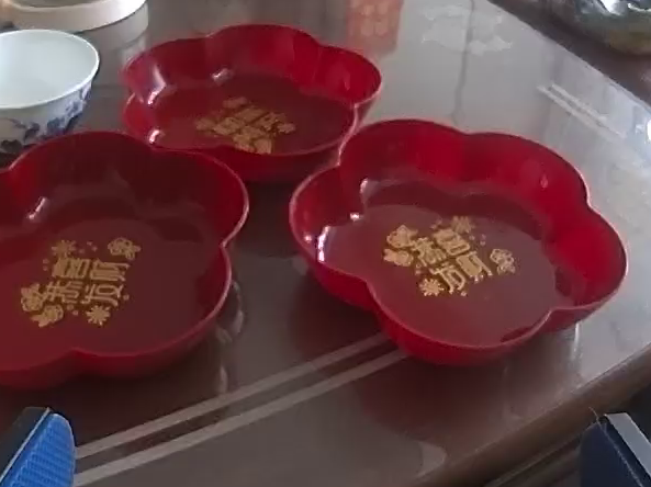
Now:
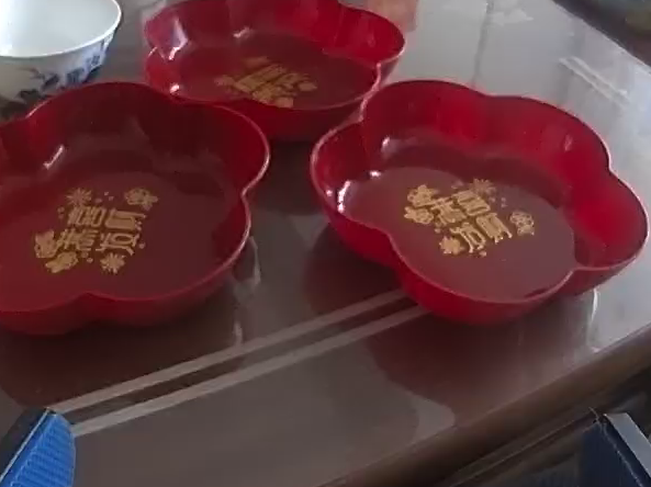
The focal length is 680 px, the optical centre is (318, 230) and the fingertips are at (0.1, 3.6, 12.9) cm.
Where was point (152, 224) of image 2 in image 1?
[135, 273]
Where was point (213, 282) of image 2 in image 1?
[198, 333]
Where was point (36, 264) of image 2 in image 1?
[23, 318]
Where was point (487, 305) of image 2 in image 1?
[467, 350]
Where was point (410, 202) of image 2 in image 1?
[389, 244]
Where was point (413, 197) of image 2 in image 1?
[393, 240]
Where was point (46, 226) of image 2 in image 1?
[32, 278]
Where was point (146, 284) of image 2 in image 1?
[132, 338]
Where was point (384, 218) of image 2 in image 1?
[364, 263]
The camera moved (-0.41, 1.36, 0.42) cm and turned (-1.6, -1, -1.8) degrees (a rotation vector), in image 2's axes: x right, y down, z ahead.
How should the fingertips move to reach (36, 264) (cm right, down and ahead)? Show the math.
Same point in image 1: (23, 318)
Lens distortion: too large to triangulate
Depth by eye ≈ 32.8 cm
Right of the camera ≈ -14.5 cm
Down from the camera ≈ 1.8 cm
From the fingertips = (right, down, depth) - fingertips = (-14.5, 1.8, 32.8) - (0.1, 3.6, 12.9) = (-14.6, -1.8, 19.9) cm
Between the fingers? no
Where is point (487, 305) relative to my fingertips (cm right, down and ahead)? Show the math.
Same point in image 1: (467, 350)
Lens distortion: small
Corrected for the turn = (467, 350) rotated by (1.6, 1, 1.8) degrees = (475, 336)
Parallax in y = 336 - 305 = 31 px
Pixels from centre = 336 - 230 = 106 px
Depth = (focal length · move down - pixels from centre · move ahead) / parallax = (680 · 1.36 - 106 · 0.42) / 31 = (924.8 - 44.52) / 31 = 880.28 / 31 = 28.4 cm
Right of the camera ≈ 7.3 cm
Down from the camera ≈ 3.2 cm
From the fingertips = (right, down, depth) - fingertips = (7.3, 3.2, 28.4) - (0.1, 3.6, 12.9) = (7.2, -0.4, 15.5) cm
Between the fingers? no
